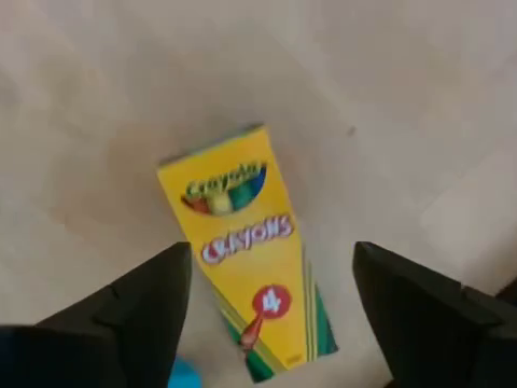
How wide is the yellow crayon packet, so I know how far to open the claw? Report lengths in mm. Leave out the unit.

38

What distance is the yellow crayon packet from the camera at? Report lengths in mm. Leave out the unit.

127

